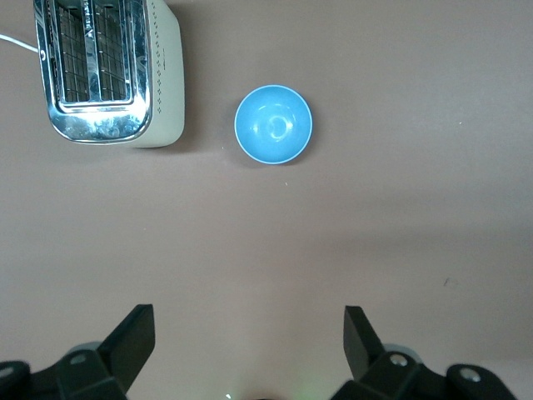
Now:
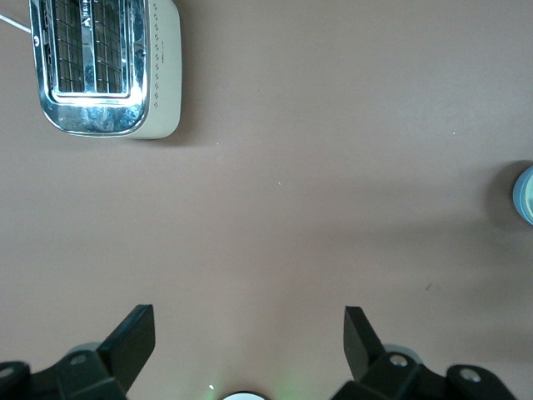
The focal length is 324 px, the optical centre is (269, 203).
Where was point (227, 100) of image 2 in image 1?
[230, 104]
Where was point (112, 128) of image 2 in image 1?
[117, 134]
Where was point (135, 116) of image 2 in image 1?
[139, 121]
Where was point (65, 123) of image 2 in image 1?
[72, 133]
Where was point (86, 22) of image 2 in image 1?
[89, 34]
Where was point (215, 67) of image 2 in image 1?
[216, 72]
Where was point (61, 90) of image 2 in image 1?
[67, 100]
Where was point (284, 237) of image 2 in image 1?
[294, 238]
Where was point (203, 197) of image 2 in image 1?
[211, 202]
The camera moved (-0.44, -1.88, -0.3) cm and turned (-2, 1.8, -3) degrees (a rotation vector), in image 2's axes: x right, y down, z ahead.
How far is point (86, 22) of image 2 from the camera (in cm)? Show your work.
In image 1: (89, 34)
Lens distortion: small
With the camera's turn undone = (89, 34) rotated by (2, -1.8, 3) degrees = (81, 6)
Disparity in y = 6 - 22 = -16 px
Pixels from centre = 6 - 203 = -197 px
Depth = (focal length * move down - pixels from centre * move ahead) / disparity = (324 * (-1.88) - (-197) * (-0.3)) / (-16) = (-609.12 - 59.1) / (-16) = -668.22 / (-16) = 41.8 cm
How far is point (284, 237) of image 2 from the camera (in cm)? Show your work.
In image 1: (294, 238)
Lens distortion: small
With the camera's turn undone = (294, 238) rotated by (2, -1.8, 3) degrees = (282, 228)
Disparity in y = 228 - 237 = -9 px, too small to triangulate
Depth by eye ~ 64.0 cm
